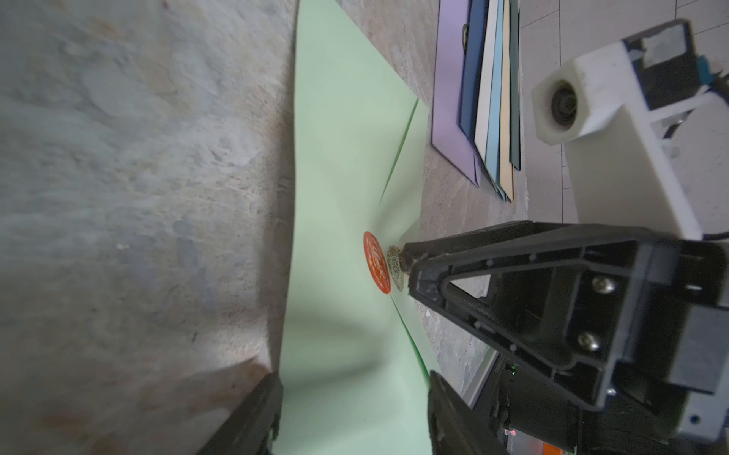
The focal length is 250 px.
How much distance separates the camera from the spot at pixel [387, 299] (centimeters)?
13.5 cm
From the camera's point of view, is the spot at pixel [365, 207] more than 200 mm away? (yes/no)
No
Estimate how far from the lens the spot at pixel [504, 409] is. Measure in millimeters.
286 mm
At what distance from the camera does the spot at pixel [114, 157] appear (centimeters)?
6.2 cm
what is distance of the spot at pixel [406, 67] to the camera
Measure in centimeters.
15.3 cm
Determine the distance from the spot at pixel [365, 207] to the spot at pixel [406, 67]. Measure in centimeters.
9.0 cm
